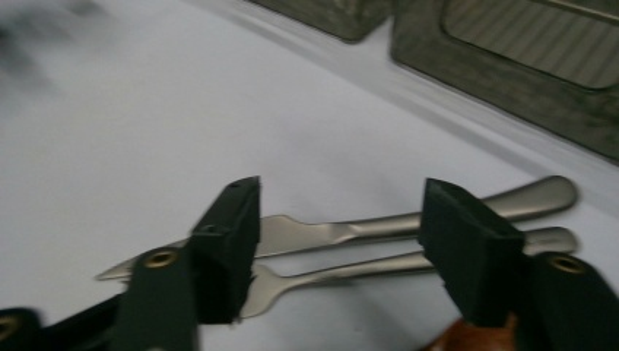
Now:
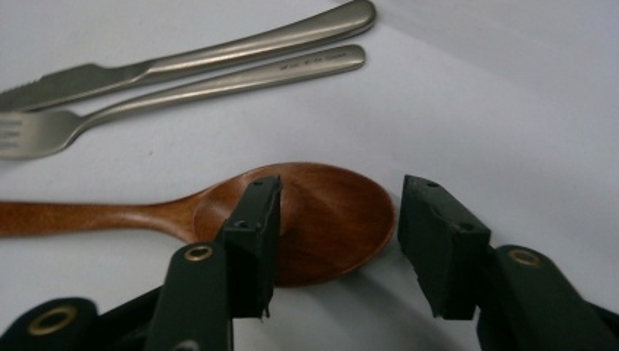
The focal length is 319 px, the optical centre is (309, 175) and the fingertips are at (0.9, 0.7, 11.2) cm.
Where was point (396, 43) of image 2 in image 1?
[604, 227]
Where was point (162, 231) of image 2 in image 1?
out of view
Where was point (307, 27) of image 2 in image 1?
[509, 205]
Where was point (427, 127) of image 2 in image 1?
out of view
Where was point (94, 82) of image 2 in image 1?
[292, 237]
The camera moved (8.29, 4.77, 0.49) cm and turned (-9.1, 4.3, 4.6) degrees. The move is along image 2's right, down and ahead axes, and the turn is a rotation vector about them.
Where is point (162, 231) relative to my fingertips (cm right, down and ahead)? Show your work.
Match in image 1: out of view, so can't triangulate
Depth by eye: about 11.7 cm
Right of the camera = (x - centre x) * depth / focal length = (162 - 309) * 11.7 / 319 = -5.4 cm
Down from the camera = (y - centre y) * depth / focal length = (231 - 175) * 11.7 / 319 = 2.1 cm
Offset = (right, down, depth) - fingertips = (-5.4, 2.1, 11.7) - (0.9, 0.7, 11.2) = (-6.3, 1.4, 0.5) cm
Between the fingers? no
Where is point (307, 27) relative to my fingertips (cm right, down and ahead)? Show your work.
Match in image 1: (509, 205)
Lens distortion: small
With the camera's turn undone = (509, 205) rotated by (9.1, -4.3, -4.6) degrees = (477, 139)
Parallax in x = 477 - 307 = 170 px
Pixels from centre = 477 - 309 = 168 px
Depth = (focal length * move right - pixels from centre * move ahead) / parallax = (319 * 8.29 - 168 * 0.49) / 170 = (2644.51 - 82.32) / 170 = 2562.19 / 170 = 15.1 cm
Right of the camera = (x - centre x) * depth / focal length = (307 - 309) * 15.1 / 319 = -0.1 cm
Down from the camera = (y - centre y) * depth / focal length = (27 - 175) * 15.1 / 319 = -7.0 cm
Offset = (right, down, depth) - fingertips = (-0.1, -7.0, 15.1) - (0.9, 0.7, 11.2) = (-1.0, -7.7, 3.9) cm
Between the fingers? no
